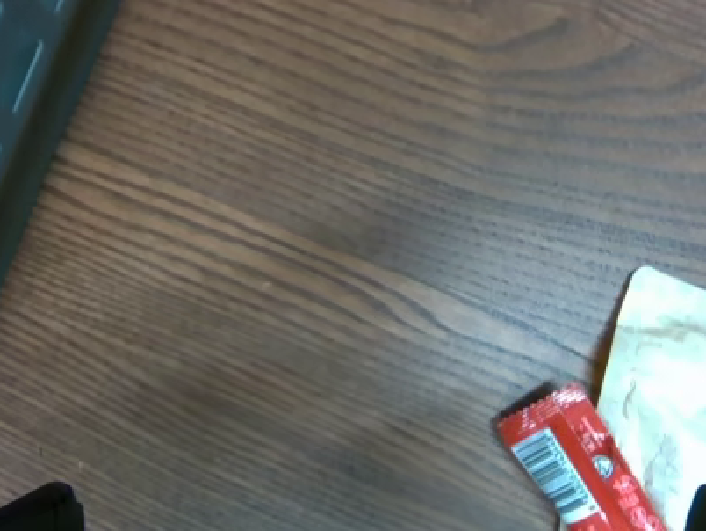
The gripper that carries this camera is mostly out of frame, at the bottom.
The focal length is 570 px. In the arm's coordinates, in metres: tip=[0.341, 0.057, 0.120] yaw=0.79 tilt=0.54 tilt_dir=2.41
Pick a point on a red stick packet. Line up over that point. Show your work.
Red stick packet: at (555, 435)
Going straight down, the gripper lands at: (383, 428)
Error right in the picture ≈ 0.063 m
Error up in the picture ≈ -0.001 m
Picture right, in the arm's axes = (cos(yaw), sin(yaw)) = (cos(0.79), sin(0.79)) = (0.704, 0.710)
Picture up, in the arm's axes = (-sin(yaw), cos(yaw)) = (-0.710, 0.704)
Move = error right * picture right + error up * picture up = 0.063 * (0.704, 0.710) + (-0.001) * (-0.710, 0.704) = (0.045, 0.044) m
Goal = tip + move = (0.341, 0.057) + (0.045, 0.044) = (0.386, 0.101) m
Distance to move = sqrt(0.045^2 + 0.044^2) = 0.063 m
Lined up to begin with (within 0.02 m)? 0.063 >= 0.02, so no
